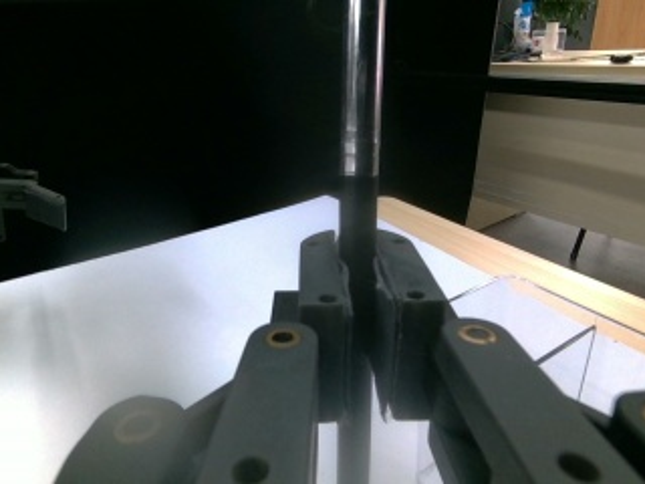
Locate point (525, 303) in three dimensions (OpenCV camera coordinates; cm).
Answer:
(9.1, 2.8, 19.9)

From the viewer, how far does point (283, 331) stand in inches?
2.79

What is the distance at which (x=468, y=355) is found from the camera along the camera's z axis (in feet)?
0.210

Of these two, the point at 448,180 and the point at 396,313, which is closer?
the point at 396,313

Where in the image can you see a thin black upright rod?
(361, 122)

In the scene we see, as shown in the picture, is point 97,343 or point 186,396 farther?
point 97,343

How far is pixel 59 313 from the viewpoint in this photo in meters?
0.386

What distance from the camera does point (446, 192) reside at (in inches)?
52.06

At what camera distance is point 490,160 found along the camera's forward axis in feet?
5.318

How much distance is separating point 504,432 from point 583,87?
112.0cm

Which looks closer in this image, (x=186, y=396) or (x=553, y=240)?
(x=186, y=396)

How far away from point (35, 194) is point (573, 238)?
1950 mm

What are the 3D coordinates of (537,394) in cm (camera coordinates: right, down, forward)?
(2.7, 1.9, 5.6)

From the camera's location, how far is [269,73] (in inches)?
38.46

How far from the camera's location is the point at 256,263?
0.445 metres

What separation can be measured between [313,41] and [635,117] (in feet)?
2.985

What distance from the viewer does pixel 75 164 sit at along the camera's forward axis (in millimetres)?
823

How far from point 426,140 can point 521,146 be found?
18.69 inches
